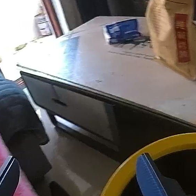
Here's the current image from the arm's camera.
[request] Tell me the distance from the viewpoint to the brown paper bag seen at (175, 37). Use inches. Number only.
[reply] 21.4
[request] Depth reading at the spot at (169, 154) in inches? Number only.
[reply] 12.9
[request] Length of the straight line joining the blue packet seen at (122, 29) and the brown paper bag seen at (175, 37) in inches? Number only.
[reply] 16.4
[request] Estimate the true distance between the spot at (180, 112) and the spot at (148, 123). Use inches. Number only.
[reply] 4.1
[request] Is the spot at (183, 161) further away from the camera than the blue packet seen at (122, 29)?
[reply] nope
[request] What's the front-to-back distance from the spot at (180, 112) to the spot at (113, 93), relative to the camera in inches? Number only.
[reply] 5.2
